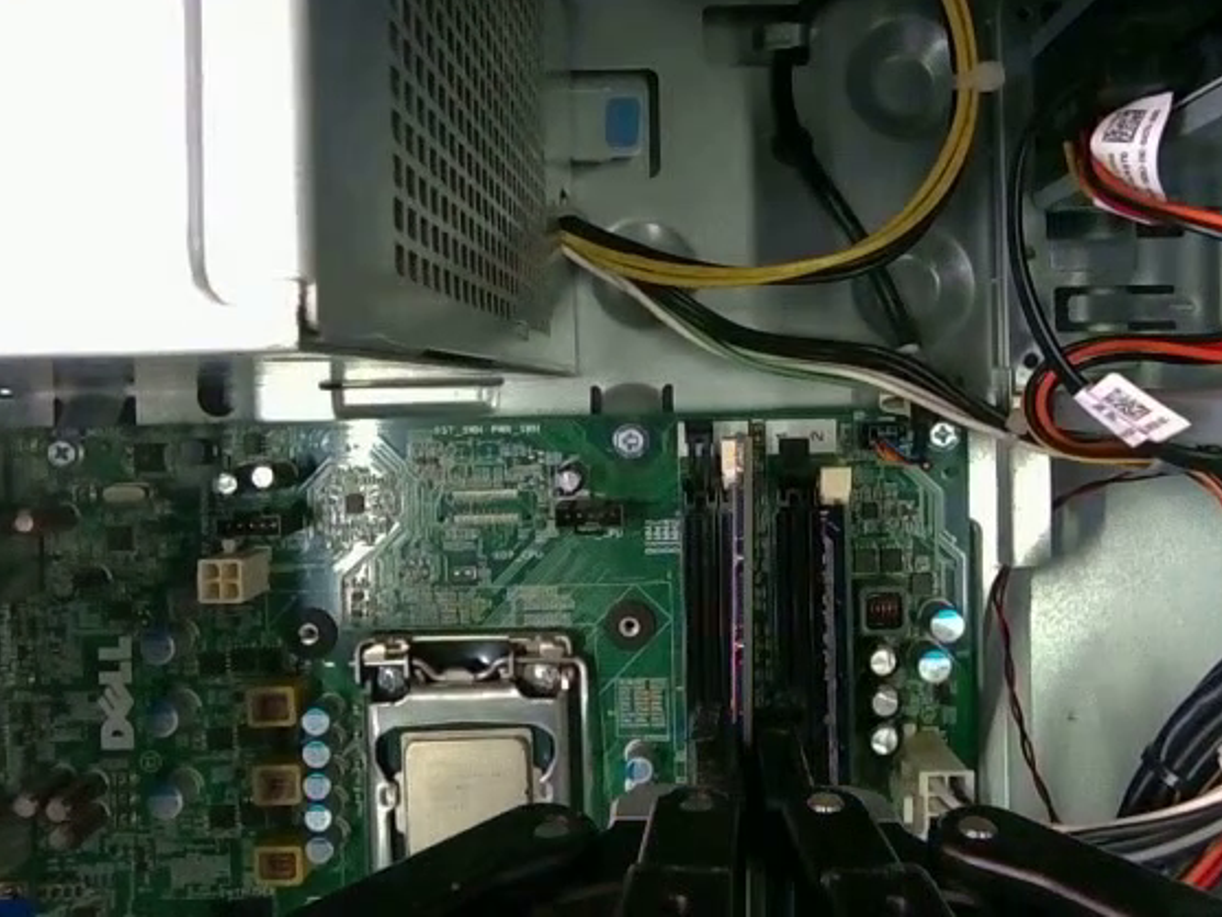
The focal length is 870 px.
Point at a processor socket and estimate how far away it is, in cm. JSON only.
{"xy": [477, 718], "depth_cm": 19.7}
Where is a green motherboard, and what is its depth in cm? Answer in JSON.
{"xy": [257, 621], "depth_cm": 20.2}
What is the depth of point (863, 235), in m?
0.209
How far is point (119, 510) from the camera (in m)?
0.202
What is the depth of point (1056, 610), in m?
0.218
